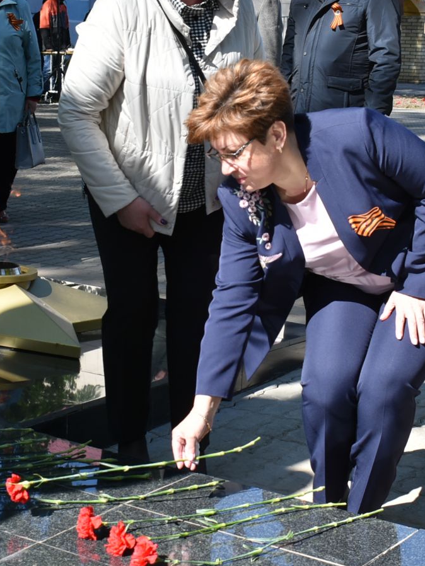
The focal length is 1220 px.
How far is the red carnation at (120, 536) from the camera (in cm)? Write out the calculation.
Edge pixels: (119, 521), (119, 556)
Real span ≈ 9.3 cm
Apparent span = 556 − 521 = 35 px
Distance from the camera = focal length × real span / apparent span = 1220 × 9.3 / 35 = 324.2 cm
